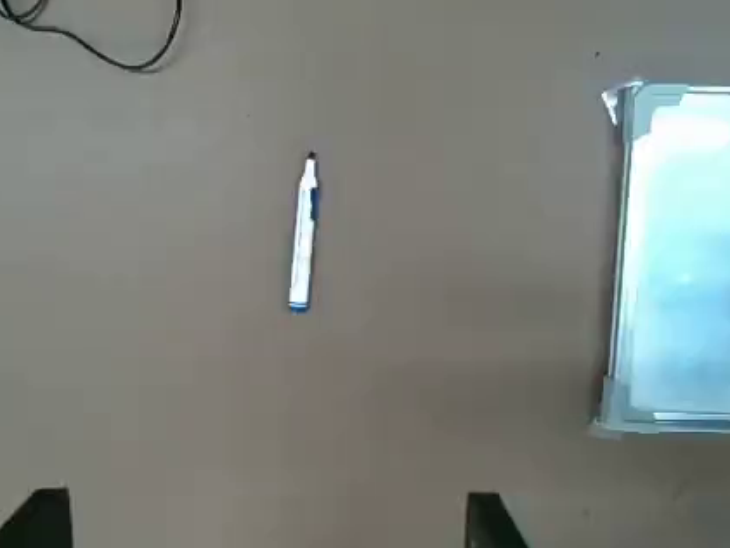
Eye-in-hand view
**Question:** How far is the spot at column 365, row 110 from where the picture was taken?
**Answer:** approx. 22.7 in

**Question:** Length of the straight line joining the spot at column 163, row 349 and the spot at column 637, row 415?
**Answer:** approx. 16.5 in

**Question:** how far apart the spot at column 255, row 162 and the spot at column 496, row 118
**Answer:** approx. 8.2 in

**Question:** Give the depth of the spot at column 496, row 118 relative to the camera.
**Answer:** approx. 23.0 in

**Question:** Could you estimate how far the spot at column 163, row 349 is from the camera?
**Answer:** approx. 23.1 in

